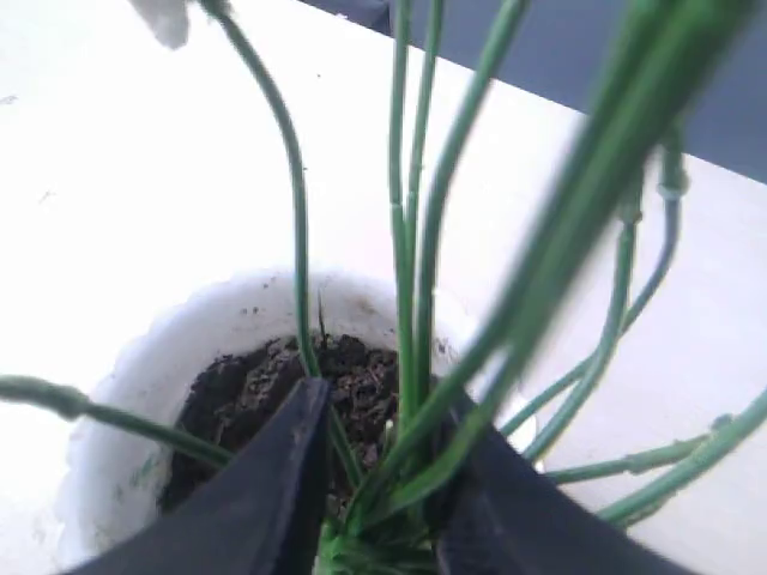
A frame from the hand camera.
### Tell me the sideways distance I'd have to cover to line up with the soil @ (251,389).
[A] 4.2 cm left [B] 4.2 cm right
A

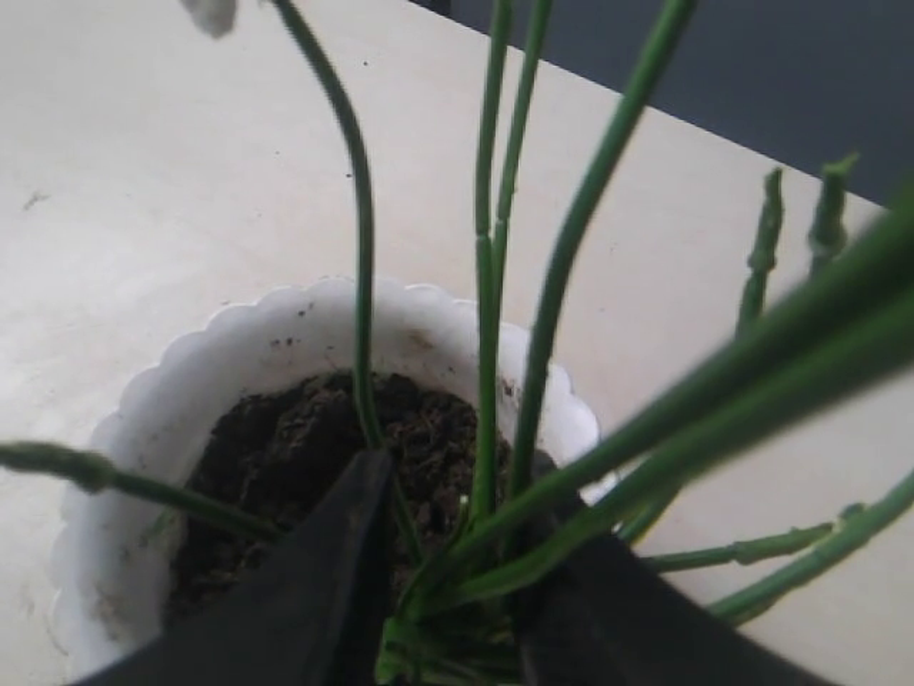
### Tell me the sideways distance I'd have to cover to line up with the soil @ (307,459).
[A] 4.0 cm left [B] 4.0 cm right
A

